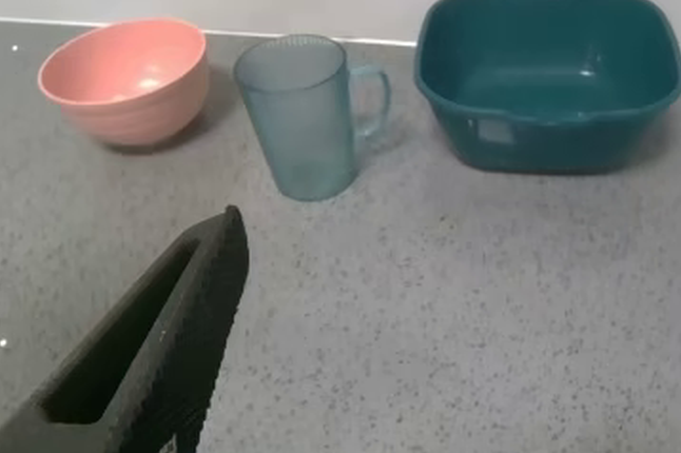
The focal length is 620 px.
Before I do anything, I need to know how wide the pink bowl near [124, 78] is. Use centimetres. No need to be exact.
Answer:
14 centimetres
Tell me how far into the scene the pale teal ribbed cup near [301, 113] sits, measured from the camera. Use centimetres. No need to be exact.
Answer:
45 centimetres
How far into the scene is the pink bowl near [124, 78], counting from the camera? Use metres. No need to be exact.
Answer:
0.60 metres
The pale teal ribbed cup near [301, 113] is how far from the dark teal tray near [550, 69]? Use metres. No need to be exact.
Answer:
0.28 metres
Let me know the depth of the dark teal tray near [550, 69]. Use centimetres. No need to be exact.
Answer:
60 centimetres
